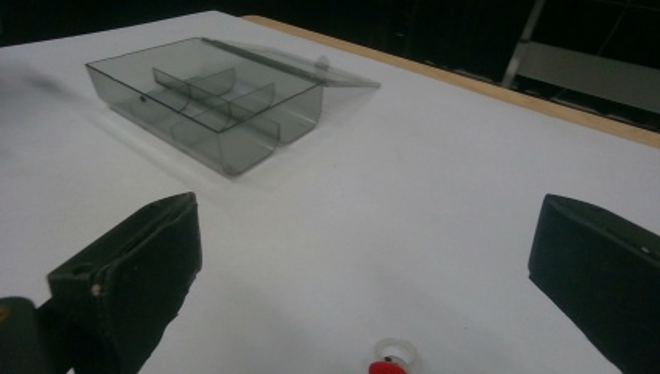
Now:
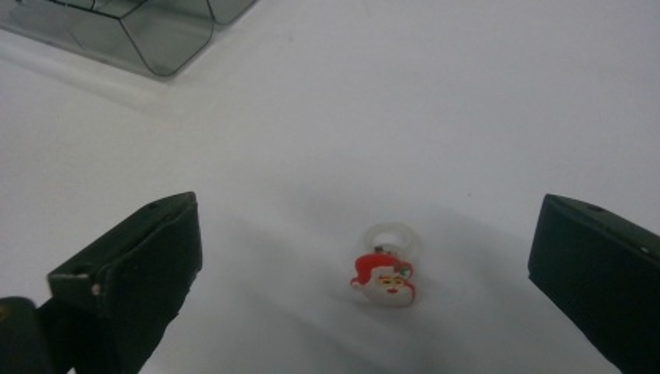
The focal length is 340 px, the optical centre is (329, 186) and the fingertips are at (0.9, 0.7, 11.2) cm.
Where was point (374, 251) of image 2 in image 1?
[384, 360]
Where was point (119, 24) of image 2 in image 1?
[215, 133]
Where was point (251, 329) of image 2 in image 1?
out of view
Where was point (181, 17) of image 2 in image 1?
[253, 131]
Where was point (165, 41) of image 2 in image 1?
[237, 147]
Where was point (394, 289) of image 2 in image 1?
out of view
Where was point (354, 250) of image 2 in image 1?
[365, 356]
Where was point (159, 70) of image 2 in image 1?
[228, 169]
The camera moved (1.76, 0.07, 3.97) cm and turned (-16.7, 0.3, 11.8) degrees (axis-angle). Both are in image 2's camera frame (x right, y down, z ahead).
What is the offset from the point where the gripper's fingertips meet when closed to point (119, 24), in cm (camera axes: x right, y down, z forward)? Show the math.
In image 1: (215, 133)
Lens distortion: small
Corrected for the turn = (215, 133) rotated by (16.7, -0.3, -11.8) degrees = (184, 52)
Shift in x = 184 − 119 = 65 px
Pixels from centre = 184 − 329 = -145 px
Depth = (focal length × move right − pixels from centre × move ahead) / shift = (340 × 1.76 − (-145) × 3.97) / 65 = (598.4 − (-575.65)) / 65 = 1174.05 / 65 = 18.1 cm
Right of the camera ≈ -11.4 cm
Down from the camera ≈ -8.7 cm
Offset = (right, down, depth) − fingertips = (-11.4, -8.7, 18.1) − (0.9, 0.7, 11.2) = (-12.3, -9.4, 6.9) cm
Between the fingers? no
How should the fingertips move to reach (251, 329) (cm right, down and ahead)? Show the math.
In image 1: out of view, so can't triangulate
Estimated depth ≈ 12.8 cm
Right of the camera = (x − centre x) × depth / focal length = (251 − 329) × 12.8 / 340 = -2.9 cm
Down from the camera = (y − centre y) × depth / focal length = (329 − 186) × 12.8 / 340 = 5.4 cm
Offset = (right, down, depth) − fingertips = (-2.9, 5.4, 12.8) − (0.9, 0.7, 11.2) = (-3.8, 4.7, 1.6) cm
Between the fingers? no
